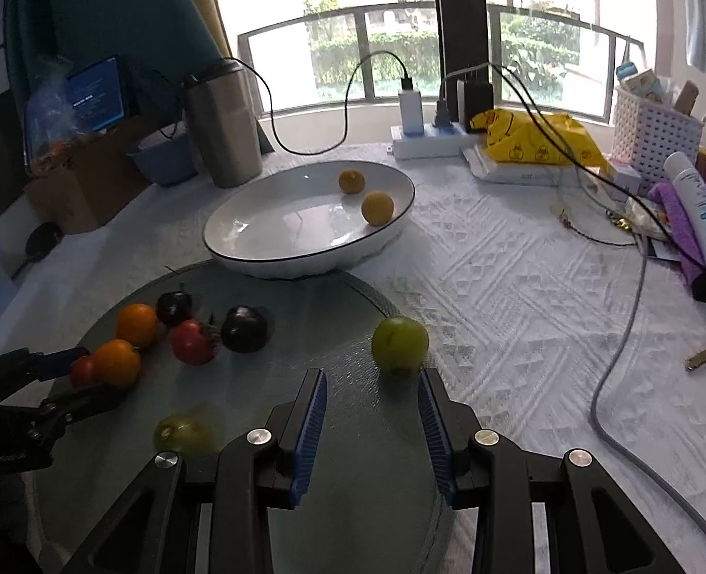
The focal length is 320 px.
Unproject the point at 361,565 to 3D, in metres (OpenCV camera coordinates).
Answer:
(0.001, 0.109, 0.090)

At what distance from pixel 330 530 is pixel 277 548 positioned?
0.082ft

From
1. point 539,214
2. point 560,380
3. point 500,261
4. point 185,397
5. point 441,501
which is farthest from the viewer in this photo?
point 539,214

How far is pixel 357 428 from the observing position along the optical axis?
0.137m

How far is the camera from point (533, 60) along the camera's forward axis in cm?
125.5

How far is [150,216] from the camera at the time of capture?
1.228 ft

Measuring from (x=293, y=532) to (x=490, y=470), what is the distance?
0.093 meters

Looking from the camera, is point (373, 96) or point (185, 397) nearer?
point (185, 397)

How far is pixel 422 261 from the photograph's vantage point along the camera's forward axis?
21.9cm

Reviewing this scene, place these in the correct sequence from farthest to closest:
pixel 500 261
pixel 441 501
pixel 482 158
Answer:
pixel 482 158
pixel 500 261
pixel 441 501

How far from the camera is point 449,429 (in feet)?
0.262

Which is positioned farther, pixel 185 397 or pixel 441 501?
pixel 185 397

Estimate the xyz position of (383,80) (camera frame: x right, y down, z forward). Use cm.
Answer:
(15.9, -121.6, 158.6)

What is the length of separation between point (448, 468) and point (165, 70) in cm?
70.1

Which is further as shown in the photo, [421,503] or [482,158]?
[482,158]

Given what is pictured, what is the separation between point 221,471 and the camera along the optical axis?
0.206ft

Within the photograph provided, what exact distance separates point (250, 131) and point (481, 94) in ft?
0.944

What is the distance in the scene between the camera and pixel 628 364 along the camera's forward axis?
0.410ft

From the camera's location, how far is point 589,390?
124mm

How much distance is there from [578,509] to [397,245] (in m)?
0.210

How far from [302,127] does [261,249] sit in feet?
6.018

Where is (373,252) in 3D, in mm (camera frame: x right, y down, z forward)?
(14, -23, 216)

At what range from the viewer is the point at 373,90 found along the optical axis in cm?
164.0
